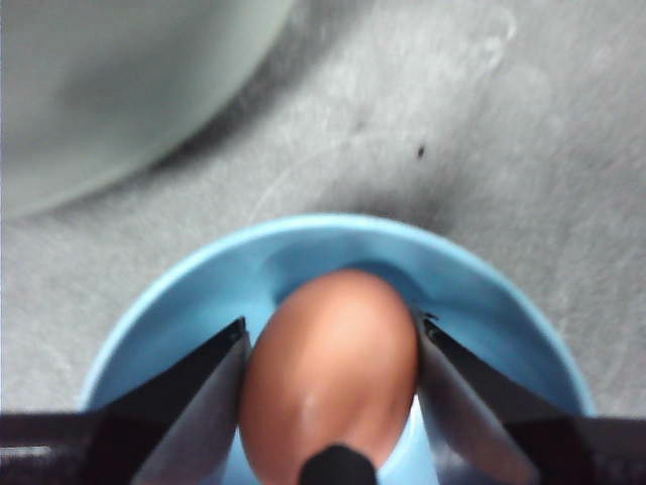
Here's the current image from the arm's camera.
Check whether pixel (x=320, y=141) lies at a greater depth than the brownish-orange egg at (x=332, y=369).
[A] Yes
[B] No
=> [A]
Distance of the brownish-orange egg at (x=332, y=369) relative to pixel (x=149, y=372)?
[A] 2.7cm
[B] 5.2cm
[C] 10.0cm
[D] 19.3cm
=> [B]
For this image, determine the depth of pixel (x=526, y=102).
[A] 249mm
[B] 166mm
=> [B]
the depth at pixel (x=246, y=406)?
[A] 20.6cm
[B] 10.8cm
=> [B]
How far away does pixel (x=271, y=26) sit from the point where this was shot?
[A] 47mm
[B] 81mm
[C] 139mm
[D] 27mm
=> [C]
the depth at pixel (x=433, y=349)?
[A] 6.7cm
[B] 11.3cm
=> [B]
